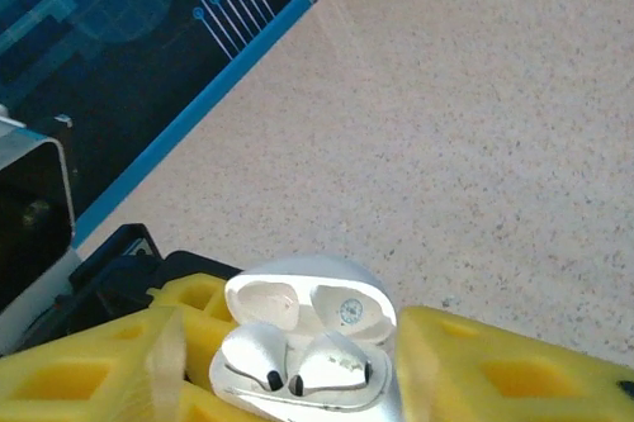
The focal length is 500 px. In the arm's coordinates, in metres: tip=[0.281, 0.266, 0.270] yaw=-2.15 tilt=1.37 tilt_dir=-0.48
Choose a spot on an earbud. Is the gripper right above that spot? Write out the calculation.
Earbud: pixel (252, 350)
Going straight down, the gripper lands at: (355, 398)
Gap right in the image ~ -0.022 m
Gap up in the image ~ 0.013 m
Image right, in the arm's axes = (cos(yaw), sin(yaw)) = (cos(-2.15), sin(-2.15)) = (-0.547, -0.837)
Image up, in the arm's axes = (-sin(yaw), cos(yaw)) = (0.837, -0.547)
Move = gap right * image right + gap up * image up = -0.022 * (-0.547, -0.837) + 0.013 * (0.837, -0.547) = (0.023, 0.011) m
Goal = tip + move = (0.281, 0.266) + (0.023, 0.011) = (0.304, 0.277) m
Length of the move = sqrt(0.023**2 + 0.011**2) = 0.025 m
Lined up (within 0.02 m)? 0.025 >= 0.02, so no
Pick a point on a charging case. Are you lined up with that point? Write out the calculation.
Charging case: pixel (307, 294)
Going straight down, the gripper lands at: (355, 398)
Gap right in the image ~ -0.007 m
Gap up in the image ~ 0.025 m
Image right, in the arm's axes = (cos(yaw), sin(yaw)) = (cos(-2.15), sin(-2.15)) = (-0.547, -0.837)
Image up, in the arm's axes = (-sin(yaw), cos(yaw)) = (0.837, -0.547)
Move = gap right * image right + gap up * image up = -0.007 * (-0.547, -0.837) + 0.025 * (0.837, -0.547) = (0.025, -0.008) m
Goal = tip + move = (0.281, 0.266) + (0.025, -0.008) = (0.306, 0.258) m
Length of the move = sqrt(0.025**2 + (-0.008)**2) = 0.026 m
Lined up (within 0.02 m)? 0.026 >= 0.02, so no
